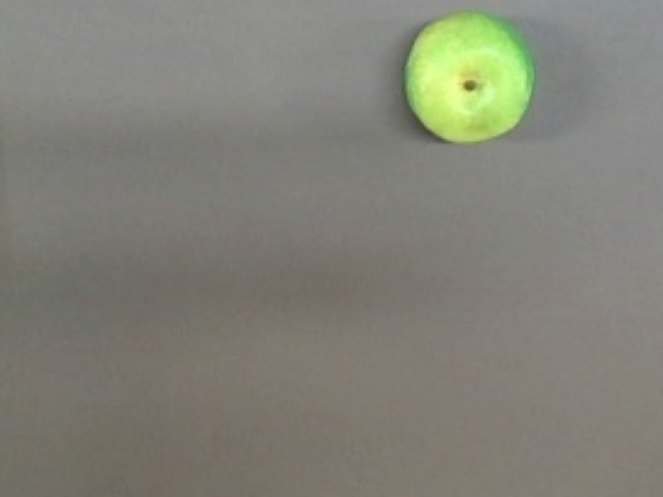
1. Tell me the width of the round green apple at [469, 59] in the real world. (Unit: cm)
7.7cm
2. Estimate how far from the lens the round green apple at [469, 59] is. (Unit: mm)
566mm
